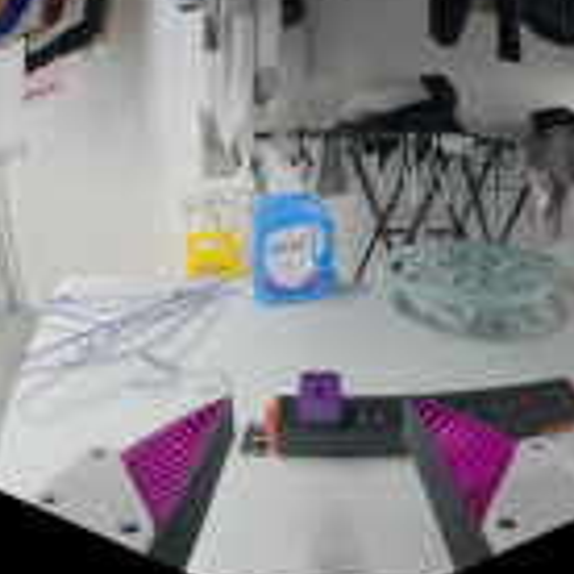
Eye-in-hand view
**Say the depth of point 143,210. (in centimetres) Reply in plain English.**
Point 143,210 appears at a camera distance of 179.8 centimetres.

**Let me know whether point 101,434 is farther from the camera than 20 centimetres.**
Yep

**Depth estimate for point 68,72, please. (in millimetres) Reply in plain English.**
The range from the camera to point 68,72 is 1487 millimetres.

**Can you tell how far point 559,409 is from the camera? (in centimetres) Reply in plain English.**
Measured from the camera, point 559,409 is 26.9 centimetres away.

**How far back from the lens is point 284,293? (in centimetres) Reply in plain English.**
The camera is separated from point 284,293 by 63.1 centimetres.

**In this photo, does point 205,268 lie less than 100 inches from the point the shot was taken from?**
Yep

